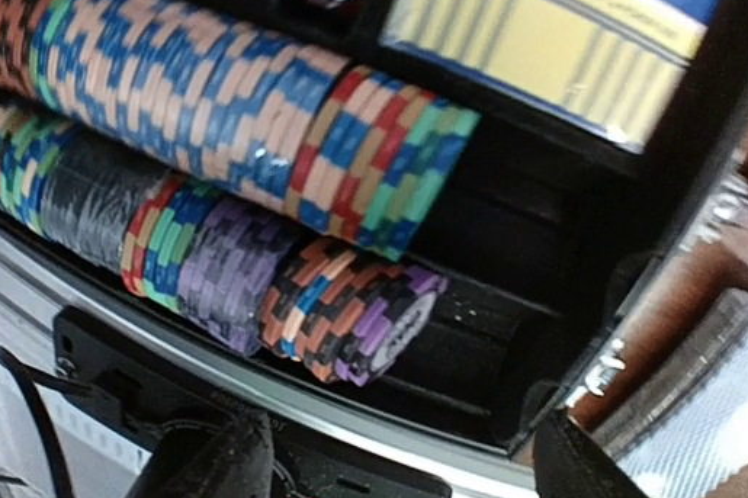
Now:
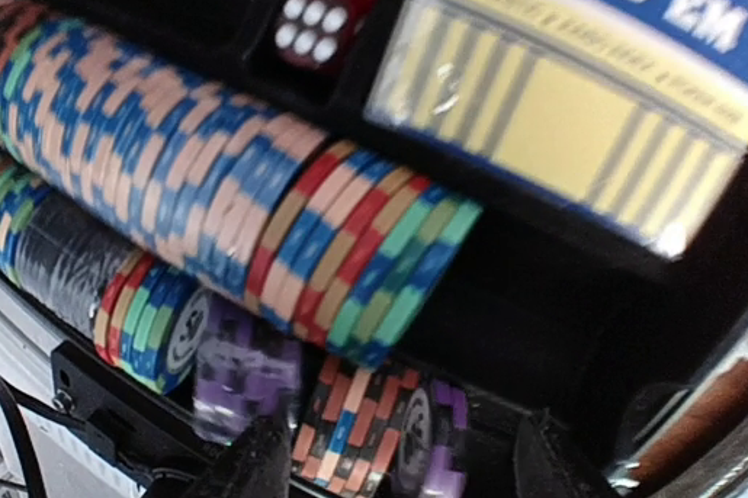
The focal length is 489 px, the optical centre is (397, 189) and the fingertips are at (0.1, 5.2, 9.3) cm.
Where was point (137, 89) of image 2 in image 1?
[181, 26]
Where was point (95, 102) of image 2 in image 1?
[142, 38]
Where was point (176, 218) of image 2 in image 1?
[225, 129]
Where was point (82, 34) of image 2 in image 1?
out of view
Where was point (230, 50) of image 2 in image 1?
out of view
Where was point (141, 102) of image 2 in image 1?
[187, 36]
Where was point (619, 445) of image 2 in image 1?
[606, 312]
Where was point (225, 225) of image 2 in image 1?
[274, 130]
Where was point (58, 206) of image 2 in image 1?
[83, 150]
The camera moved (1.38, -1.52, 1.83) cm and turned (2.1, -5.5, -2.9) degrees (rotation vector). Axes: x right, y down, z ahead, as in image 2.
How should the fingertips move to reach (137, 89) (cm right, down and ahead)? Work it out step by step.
Match in image 1: (181, 26)
Lens distortion: large, but it has little effect on this depth
Corrected for the turn = (181, 26) rotated by (-2.1, 5.5, 2.9) degrees = (245, 42)
Parallax in x = 245 - 137 = 108 px
Pixels from centre = 245 - 397 = -152 px
Depth = (focal length × move right - pixels from centre × move ahead) / parallax = (489 × 1.38 - (-152) × 1.83) / 108 = (674.82 - (-278.16)) / 108 = 952.98 / 108 = 8.8 cm
Right of the camera ≈ -5.3 cm
Down from the camera ≈ -2.0 cm
Offset = (right, down, depth) - fingertips = (-5.3, -2.0, 8.8) - (0.1, 5.2, 9.3) = (-5.4, -7.2, -0.5) cm
If I closed now, would that point be between the fingertips? no
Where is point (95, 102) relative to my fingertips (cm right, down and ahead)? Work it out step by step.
Match in image 1: (142, 38)
Lens distortion: too large to triangulate
Estimated depth ≈ 8.1 cm
Right of the camera ≈ -5.9 cm
Down from the camera ≈ -1.7 cm
Offset = (right, down, depth) - fingertips = (-5.9, -1.7, 8.1) - (0.1, 5.2, 9.3) = (-6.0, -6.9, -1.2) cm
If I closed now, would that point be between the fingertips? no
